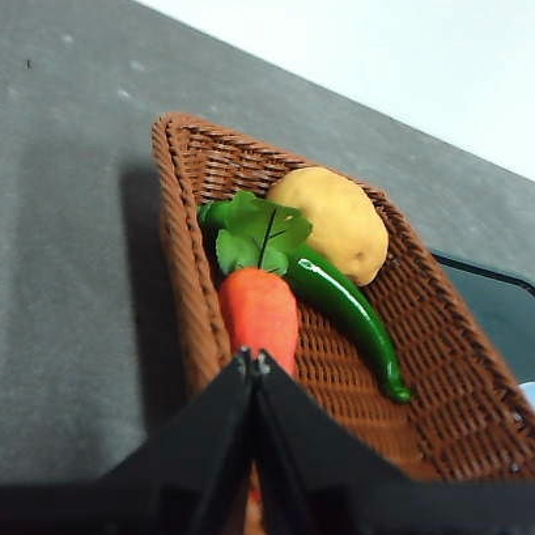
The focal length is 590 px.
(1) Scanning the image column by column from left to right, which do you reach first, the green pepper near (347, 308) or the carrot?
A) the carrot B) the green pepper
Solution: A
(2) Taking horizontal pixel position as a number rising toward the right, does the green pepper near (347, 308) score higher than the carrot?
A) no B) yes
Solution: B
